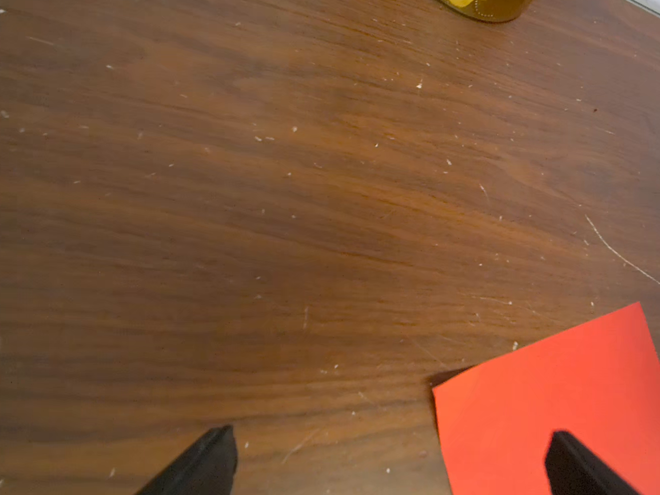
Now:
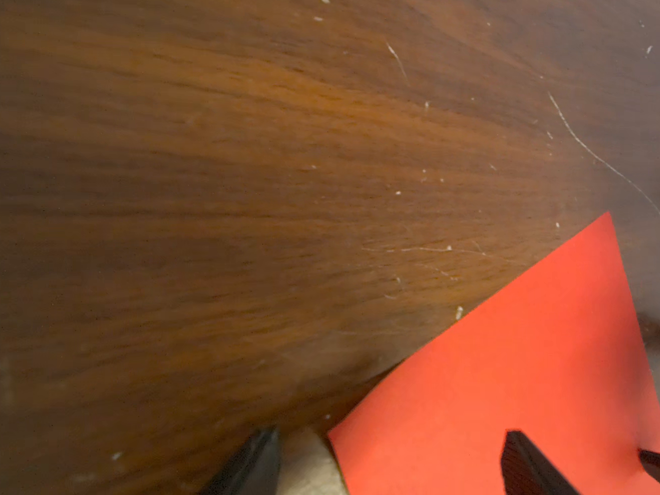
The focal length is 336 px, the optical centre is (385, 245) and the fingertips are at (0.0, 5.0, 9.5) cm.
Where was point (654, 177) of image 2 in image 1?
out of view
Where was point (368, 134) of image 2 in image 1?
[466, 230]
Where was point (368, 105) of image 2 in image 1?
[467, 215]
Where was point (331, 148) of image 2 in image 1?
[446, 236]
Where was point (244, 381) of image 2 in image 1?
[392, 348]
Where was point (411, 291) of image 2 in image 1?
[484, 324]
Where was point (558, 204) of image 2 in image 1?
[593, 289]
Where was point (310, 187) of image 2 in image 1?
[434, 254]
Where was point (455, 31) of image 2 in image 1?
[520, 178]
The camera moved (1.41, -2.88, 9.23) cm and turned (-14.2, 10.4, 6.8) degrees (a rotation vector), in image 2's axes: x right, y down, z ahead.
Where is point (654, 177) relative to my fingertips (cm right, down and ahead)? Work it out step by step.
Same point in image 1: out of view, so can't triangulate
Depth ≈ 22.7 cm
Right of the camera ≈ 18.2 cm
Down from the camera ≈ -4.4 cm
From the fingertips = (right, down, depth) - fingertips = (18.2, -4.4, 22.7) - (0.0, 5.0, 9.5) = (18.2, -9.4, 13.2) cm
Is that point where the fingertips would close? no
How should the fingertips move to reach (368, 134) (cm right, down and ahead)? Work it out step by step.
Same point in image 1: (466, 230)
Lens distortion: small
Without the rotation = (466, 230) rotated by (14.2, -10.4, -6.8) degrees = (398, 139)
Shift in x = 398 - 368 = 30 px
Pixels from centre = 398 - 385 = 13 px
Depth = (focal length * move right - pixels from centre * move ahead) / shift = (336 * 1.41 - 13 * 9.23) / 30 = (473.76 - 119.99) / 30 = 353.77 / 30 = 11.8 cm
Right of the camera ≈ -0.6 cm
Down from the camera ≈ -3.6 cm
From the fingertips = (right, down, depth) - fingertips = (-0.6, -3.6, 11.8) - (0.0, 5.0, 9.5) = (-0.6, -8.6, 2.3) cm
Is that point where the fingertips would close? no
